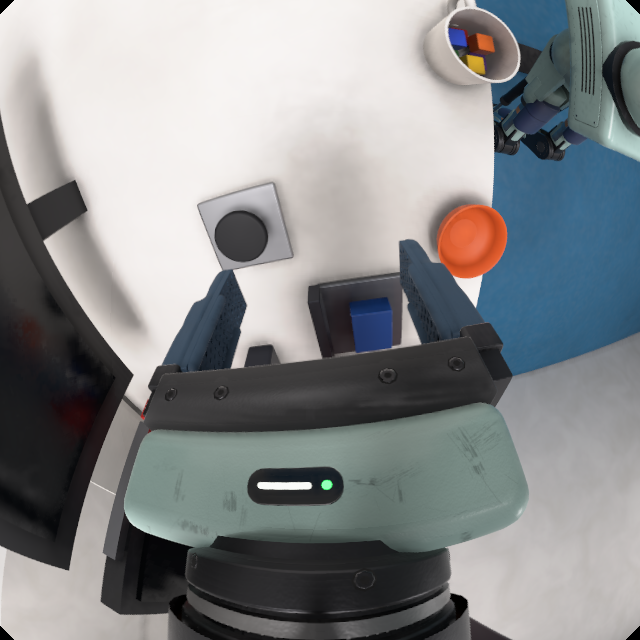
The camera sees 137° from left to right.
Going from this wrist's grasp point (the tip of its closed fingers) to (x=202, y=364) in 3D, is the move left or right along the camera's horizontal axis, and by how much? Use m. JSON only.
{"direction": "left", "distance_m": 0.047}

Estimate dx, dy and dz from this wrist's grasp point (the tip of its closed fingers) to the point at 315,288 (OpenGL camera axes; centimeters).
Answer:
(-0.5, 1.8, -22.3)

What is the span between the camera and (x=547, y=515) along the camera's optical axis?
3.131 feet

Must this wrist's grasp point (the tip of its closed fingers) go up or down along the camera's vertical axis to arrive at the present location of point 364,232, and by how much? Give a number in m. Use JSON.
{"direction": "up", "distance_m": 0.091}

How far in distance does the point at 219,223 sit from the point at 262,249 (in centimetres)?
6.4

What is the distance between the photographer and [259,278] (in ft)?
1.278

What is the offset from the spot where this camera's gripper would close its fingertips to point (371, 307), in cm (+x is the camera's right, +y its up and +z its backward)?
(7.6, -0.8, -23.2)

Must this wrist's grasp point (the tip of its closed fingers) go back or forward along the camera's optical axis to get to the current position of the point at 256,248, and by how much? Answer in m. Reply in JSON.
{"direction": "forward", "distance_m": 0.168}

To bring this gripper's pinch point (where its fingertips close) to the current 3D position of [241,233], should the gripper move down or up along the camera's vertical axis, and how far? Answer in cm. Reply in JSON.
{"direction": "up", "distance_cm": 7.9}

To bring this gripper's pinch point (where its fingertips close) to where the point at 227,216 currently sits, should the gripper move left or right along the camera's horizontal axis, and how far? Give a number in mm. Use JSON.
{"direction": "left", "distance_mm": 109}

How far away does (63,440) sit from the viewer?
0.649 ft

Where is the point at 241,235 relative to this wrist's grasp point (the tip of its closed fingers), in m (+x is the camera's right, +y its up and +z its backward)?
(-0.095, 0.077, -0.156)

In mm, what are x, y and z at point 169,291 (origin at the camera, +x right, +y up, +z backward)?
(-255, 48, -401)

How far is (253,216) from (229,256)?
0.210ft

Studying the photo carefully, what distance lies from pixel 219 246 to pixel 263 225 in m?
0.065

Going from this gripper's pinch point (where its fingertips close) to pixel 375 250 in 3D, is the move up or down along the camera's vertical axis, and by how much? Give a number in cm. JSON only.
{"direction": "up", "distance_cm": 7.1}

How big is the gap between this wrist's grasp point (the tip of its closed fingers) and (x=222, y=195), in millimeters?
233

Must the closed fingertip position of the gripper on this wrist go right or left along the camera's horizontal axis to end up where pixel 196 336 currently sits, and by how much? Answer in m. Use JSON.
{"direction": "left", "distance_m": 0.050}

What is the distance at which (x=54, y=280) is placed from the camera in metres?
0.231

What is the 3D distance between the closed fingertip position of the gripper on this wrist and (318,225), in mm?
210
